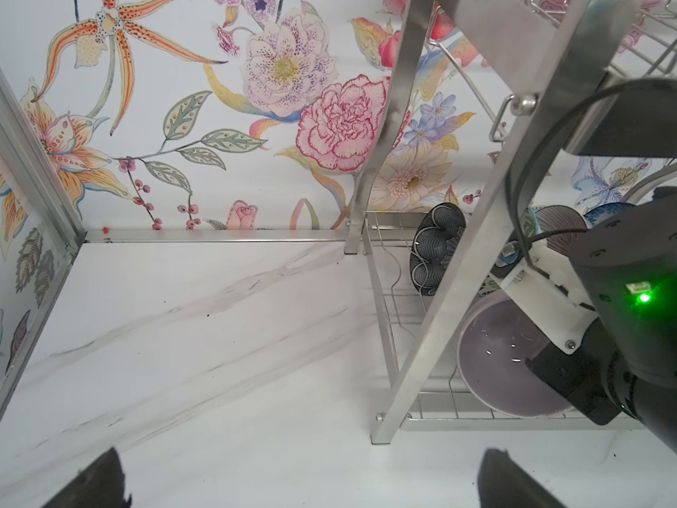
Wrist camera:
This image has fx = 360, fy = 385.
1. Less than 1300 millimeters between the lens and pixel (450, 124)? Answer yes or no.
Yes.
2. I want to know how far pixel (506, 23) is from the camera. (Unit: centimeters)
20.0 centimeters.
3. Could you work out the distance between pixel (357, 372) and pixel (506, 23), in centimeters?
35.4 centimeters.
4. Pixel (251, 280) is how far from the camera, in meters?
0.516 meters.
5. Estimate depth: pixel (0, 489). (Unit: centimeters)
31.3 centimeters.
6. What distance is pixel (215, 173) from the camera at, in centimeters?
53.6 centimeters.
